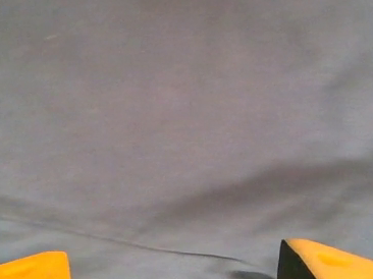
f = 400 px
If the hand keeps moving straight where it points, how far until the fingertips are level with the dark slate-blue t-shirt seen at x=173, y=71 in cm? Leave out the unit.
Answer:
8.3
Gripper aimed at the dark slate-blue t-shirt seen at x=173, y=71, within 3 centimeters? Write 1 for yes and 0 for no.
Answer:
1
